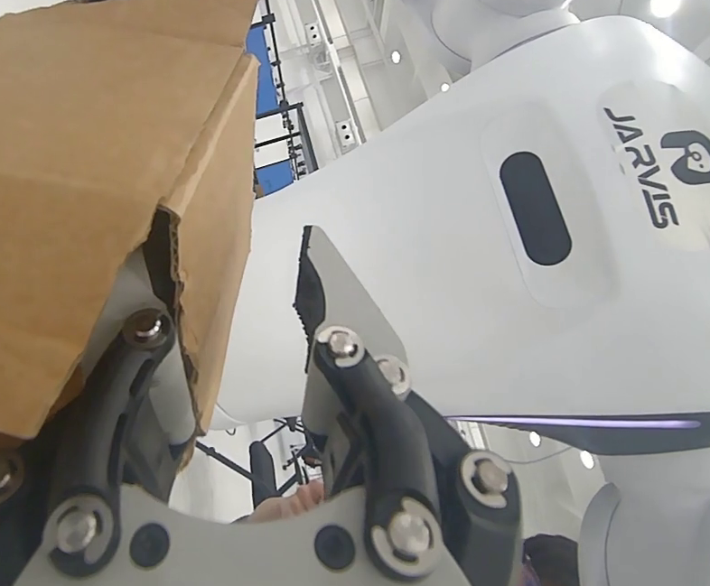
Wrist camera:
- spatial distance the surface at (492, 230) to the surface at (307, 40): 218.7 inches
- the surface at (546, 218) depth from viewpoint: 10.7 inches
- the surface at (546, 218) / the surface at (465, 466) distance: 8.8 inches
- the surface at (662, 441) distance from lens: 11.8 inches
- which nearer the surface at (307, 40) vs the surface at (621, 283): The surface at (621, 283)
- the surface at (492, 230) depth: 11.3 inches
